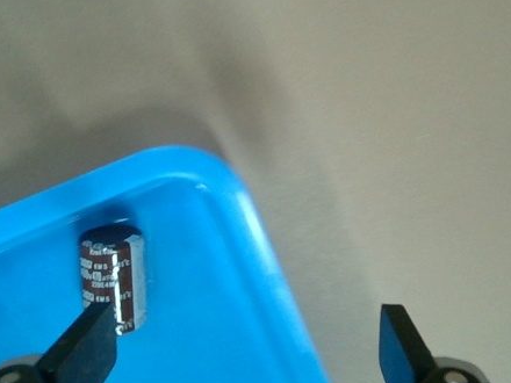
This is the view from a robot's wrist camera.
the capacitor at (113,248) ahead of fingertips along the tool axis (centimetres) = 4.1
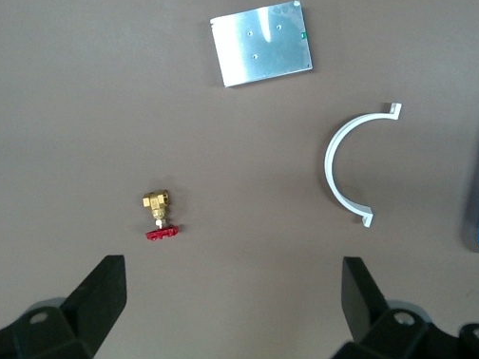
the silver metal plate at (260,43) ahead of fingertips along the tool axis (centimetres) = 38.2
